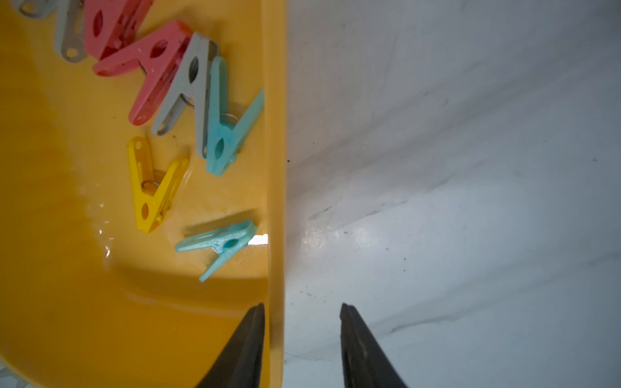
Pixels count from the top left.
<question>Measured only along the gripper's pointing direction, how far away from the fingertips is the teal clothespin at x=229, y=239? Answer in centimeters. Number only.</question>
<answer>4.8</answer>
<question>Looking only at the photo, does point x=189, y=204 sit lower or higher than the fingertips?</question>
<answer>higher</answer>
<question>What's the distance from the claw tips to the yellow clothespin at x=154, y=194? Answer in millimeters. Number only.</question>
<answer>110</answer>
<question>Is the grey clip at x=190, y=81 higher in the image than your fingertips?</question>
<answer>yep</answer>
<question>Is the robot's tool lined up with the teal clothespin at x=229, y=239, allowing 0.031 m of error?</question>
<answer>nope</answer>
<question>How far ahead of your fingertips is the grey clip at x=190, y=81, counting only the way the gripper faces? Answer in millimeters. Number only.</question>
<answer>54</answer>
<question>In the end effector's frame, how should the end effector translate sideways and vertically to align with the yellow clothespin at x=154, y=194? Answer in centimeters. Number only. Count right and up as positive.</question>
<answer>[-9.1, 2.9]</answer>
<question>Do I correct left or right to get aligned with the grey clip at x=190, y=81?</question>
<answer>left</answer>
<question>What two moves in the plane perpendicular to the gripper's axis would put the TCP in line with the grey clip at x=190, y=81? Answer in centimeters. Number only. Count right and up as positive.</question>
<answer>[-5.6, 8.6]</answer>
